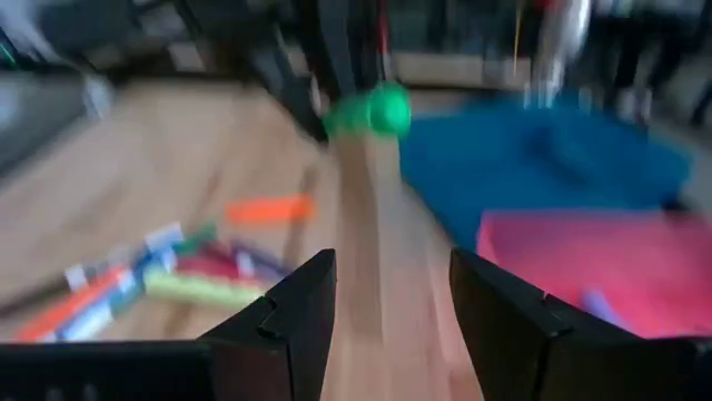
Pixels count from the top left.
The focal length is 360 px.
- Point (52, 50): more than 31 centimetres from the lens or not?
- nope
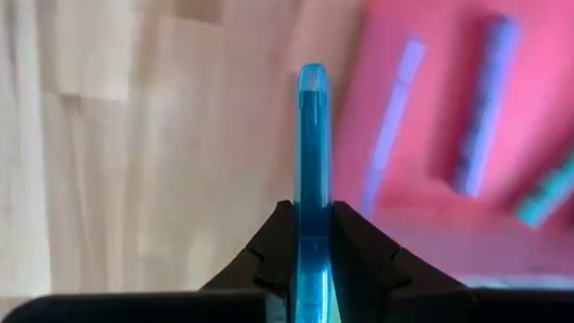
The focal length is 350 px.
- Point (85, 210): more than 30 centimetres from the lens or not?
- nope
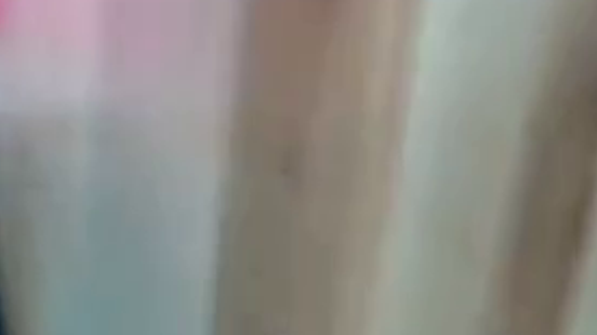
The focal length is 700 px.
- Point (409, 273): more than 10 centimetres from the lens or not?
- yep
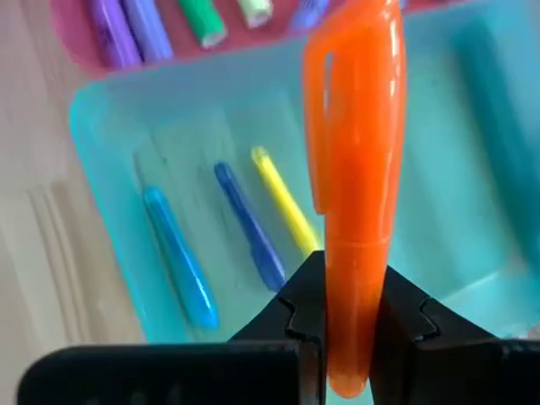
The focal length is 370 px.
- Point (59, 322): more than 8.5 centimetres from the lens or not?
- yep
